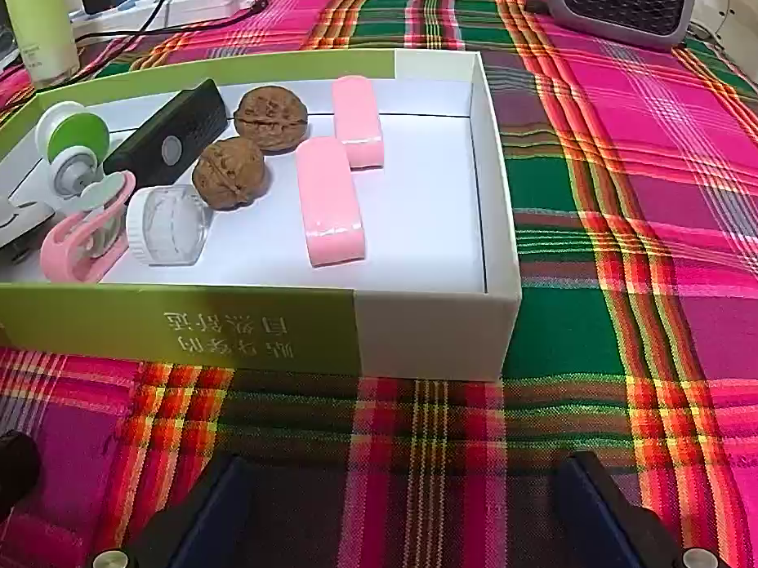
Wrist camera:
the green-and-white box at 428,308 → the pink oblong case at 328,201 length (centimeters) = 6
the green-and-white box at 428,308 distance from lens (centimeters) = 11
